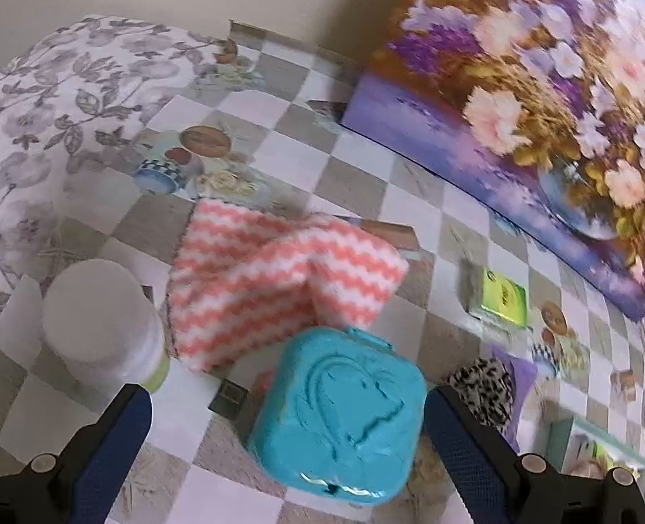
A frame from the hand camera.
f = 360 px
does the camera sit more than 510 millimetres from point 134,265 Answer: no
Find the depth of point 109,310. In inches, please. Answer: Roughly 5.3 inches.
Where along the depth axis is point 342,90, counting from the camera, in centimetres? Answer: 41.6 centimetres.
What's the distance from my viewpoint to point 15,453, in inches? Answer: 6.0 inches.
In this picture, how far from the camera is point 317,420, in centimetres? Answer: I'd estimate 15.5 centimetres.
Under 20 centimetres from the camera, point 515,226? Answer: no
